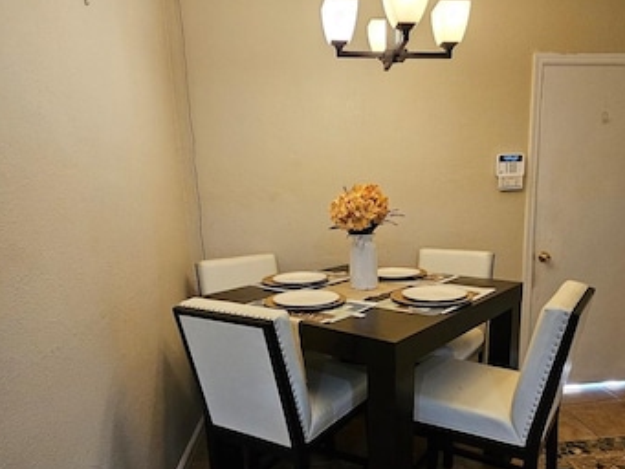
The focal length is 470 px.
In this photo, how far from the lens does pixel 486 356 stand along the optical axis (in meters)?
2.33

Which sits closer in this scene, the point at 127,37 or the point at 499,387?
the point at 499,387

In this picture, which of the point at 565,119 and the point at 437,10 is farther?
the point at 565,119

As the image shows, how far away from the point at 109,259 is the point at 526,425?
4.84ft

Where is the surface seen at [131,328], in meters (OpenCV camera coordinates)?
(-0.65, 0.36, 1.77)

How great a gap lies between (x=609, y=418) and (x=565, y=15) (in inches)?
92.8

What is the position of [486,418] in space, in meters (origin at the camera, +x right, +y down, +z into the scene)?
(0.59, 0.62, 1.46)

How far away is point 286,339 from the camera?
1.41 metres

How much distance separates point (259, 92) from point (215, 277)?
108 cm

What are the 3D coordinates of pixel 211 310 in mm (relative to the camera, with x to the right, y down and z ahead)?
(-307, 251, 1500)

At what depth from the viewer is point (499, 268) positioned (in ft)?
9.44

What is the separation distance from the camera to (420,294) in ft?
6.11

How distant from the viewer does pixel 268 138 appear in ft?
9.29

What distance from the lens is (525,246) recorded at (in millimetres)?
2845

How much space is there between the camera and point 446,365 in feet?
5.98

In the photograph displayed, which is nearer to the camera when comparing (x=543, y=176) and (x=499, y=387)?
(x=499, y=387)

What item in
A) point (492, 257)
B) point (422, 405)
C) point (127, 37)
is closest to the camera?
point (422, 405)

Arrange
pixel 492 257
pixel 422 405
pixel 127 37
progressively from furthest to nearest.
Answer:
pixel 492 257
pixel 127 37
pixel 422 405

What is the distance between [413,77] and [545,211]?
1.14m

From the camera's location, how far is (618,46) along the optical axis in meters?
2.74

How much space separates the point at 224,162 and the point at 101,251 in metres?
1.35

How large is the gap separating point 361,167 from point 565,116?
4.13ft

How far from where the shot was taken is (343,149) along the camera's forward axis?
2.83m
